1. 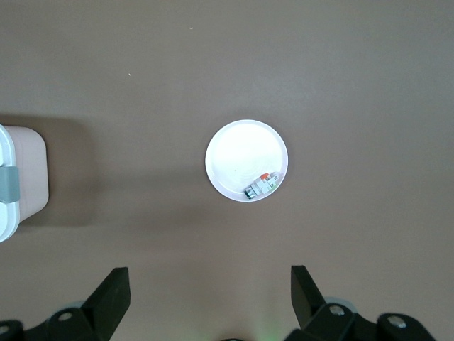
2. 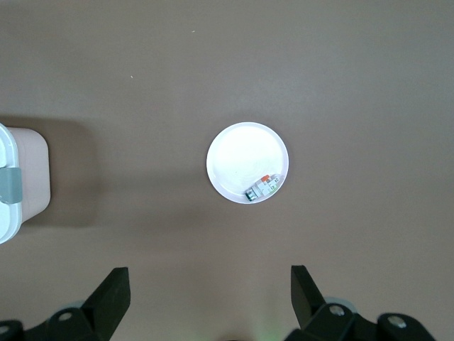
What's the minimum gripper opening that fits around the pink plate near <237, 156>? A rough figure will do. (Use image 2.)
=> approx. 0.19 m
